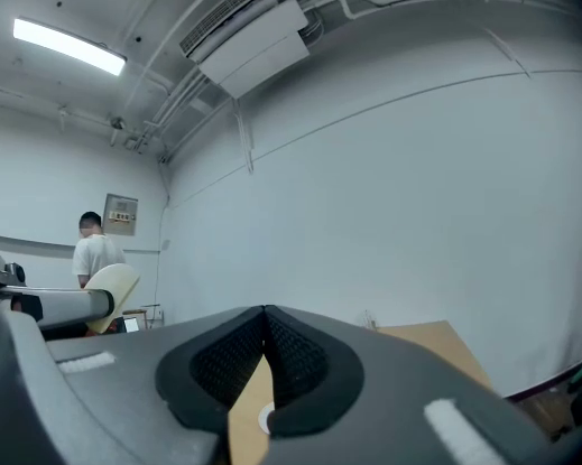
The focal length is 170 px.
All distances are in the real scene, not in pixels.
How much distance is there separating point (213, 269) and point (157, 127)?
1.864 metres

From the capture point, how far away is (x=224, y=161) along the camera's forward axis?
1.550 metres

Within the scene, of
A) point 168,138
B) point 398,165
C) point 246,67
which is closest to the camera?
point 398,165

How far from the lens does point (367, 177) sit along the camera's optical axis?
0.951m

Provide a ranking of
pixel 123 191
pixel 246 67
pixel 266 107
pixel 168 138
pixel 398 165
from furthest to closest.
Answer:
pixel 168 138, pixel 123 191, pixel 266 107, pixel 246 67, pixel 398 165

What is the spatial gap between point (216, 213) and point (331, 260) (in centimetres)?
113.4

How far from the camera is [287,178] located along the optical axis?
1.200 m

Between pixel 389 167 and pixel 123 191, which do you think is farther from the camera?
pixel 123 191

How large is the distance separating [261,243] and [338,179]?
27.26 inches

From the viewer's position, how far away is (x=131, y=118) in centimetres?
128.1

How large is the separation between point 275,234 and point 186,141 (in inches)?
75.38

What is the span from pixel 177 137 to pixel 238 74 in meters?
1.417

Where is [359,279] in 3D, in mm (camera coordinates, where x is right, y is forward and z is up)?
(387, 927, -264)

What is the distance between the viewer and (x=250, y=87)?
1223 millimetres

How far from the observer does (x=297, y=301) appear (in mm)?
1078

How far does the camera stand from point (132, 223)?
1.655 m

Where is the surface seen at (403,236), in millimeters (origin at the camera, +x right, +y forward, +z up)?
(598, 842, -28)

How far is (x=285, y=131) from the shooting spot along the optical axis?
1.246 m

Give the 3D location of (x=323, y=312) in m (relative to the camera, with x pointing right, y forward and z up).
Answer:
(0.205, 0.996, -0.485)

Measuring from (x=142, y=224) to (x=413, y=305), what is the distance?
2.830 meters

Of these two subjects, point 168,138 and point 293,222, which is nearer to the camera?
point 293,222

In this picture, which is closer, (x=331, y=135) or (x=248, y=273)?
(x=331, y=135)

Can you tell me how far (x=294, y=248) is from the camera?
112.4 centimetres
